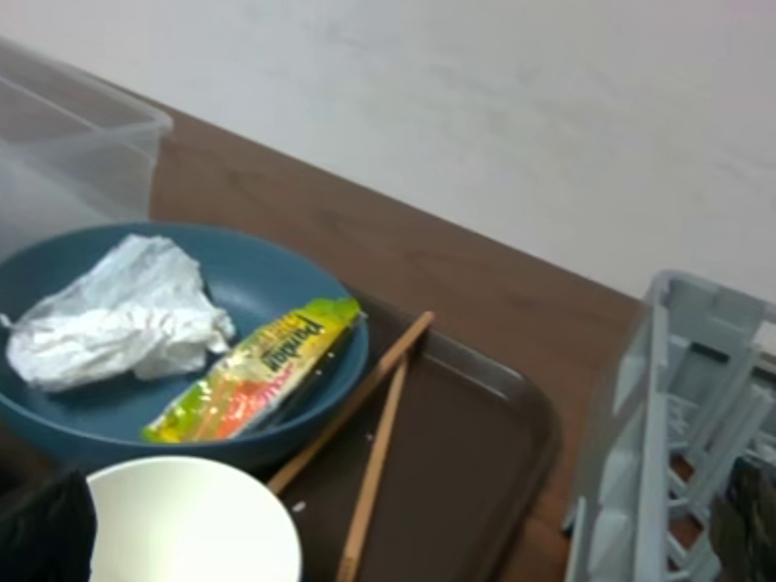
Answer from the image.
Cutting the print down the middle and keeping only the right piece, would you still have most of the bowl at (x=97, y=406)?
a. no b. yes
Answer: a
If the snack wrapper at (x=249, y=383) is the target, which direction of camera turn would correct the aim, right or left?
a. left b. right
Answer: a
To slide the snack wrapper toward the centre of the photo, which side of it should you push on, left or right?
a. right b. left
Answer: b
